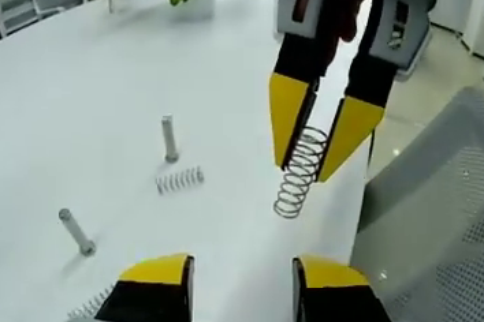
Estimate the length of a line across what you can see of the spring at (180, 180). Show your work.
Real span: about 5.1 cm
Edges: (158, 186), (203, 174)
Span in the image = sqrt((203 - 158)^2 + (186 - 174)^2) = 47 px
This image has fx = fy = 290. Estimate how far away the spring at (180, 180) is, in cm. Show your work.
Distance = focal length * real span / span in the image = 290 * 5.1 / 47 = 31.5 cm
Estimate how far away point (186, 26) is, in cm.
74.9
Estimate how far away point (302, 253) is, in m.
0.243
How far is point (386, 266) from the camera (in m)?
0.254
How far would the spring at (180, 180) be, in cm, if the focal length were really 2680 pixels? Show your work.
Distance = focal length * real span / span in the image = 2680 * 5.1 / 47 = 290.8 cm
